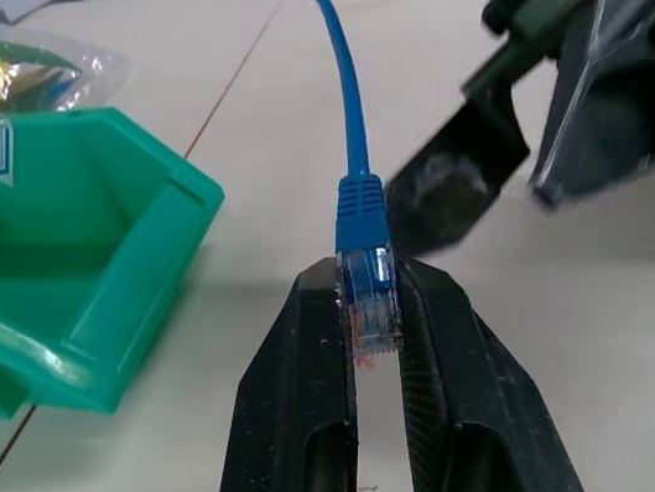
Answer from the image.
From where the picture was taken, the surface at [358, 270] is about 91 mm away.
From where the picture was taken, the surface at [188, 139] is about 338 mm away.
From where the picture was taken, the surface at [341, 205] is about 104 mm away.
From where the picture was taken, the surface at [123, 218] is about 241 mm away.
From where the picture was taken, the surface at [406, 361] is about 83 mm away.
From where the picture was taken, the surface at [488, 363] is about 66 mm away.
